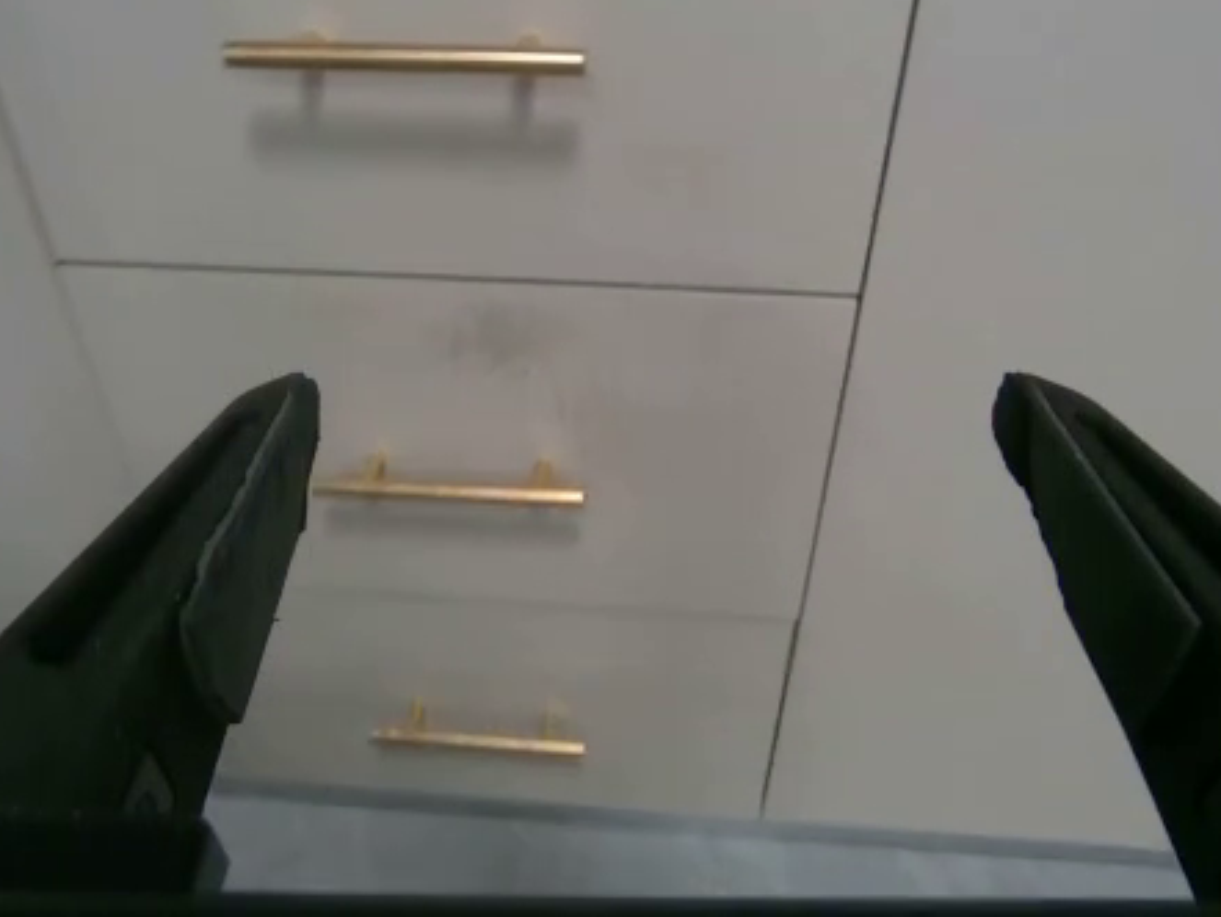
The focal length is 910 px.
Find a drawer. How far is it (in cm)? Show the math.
Location: (669, 169)
Edge pixels: (6, 107), (890, 107)
Apparent size = 890 - 6 = 884 px
Actual size ≈ 39.7 cm
Depth = focal length × actual size / apparent size = 910 × 39.7 / 884 = 40.9 cm
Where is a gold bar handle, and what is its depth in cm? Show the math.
Location: (308, 51)
Edge pixels: (222, 50), (584, 59)
Apparent size = √((584 - 222)² + (59 - 50)²) = 362 px
Actual size ≈ 15.1 cm
Depth = focal length × actual size / apparent size = 910 × 15.1 / 362 = 38.0 cm
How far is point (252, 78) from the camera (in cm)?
39.7
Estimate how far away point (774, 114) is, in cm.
39.4
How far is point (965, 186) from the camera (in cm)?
40.9
